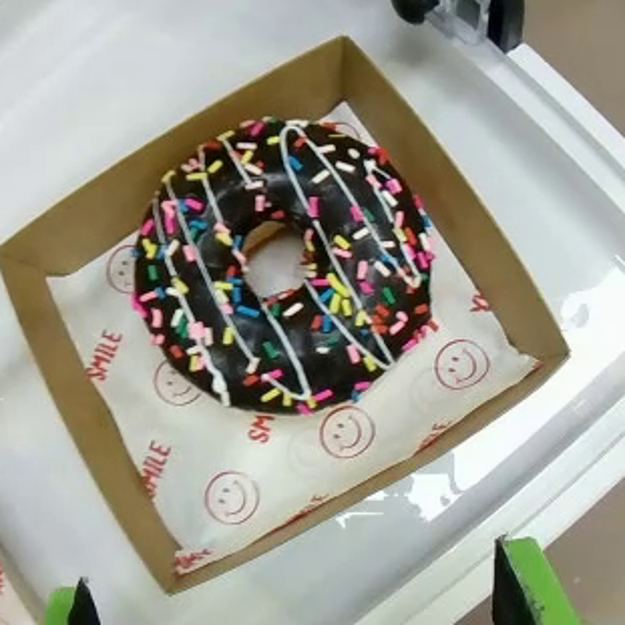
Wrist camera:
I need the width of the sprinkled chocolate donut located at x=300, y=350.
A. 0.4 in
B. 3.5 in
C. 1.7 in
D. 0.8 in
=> B
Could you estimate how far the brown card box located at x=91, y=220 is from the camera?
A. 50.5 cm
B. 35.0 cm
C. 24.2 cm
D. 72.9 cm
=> C
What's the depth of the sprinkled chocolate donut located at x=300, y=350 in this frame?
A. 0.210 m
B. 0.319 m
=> A
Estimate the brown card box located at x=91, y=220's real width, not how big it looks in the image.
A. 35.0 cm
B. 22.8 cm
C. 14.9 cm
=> C
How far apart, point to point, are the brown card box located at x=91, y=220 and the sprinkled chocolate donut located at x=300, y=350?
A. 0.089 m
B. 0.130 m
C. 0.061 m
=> A
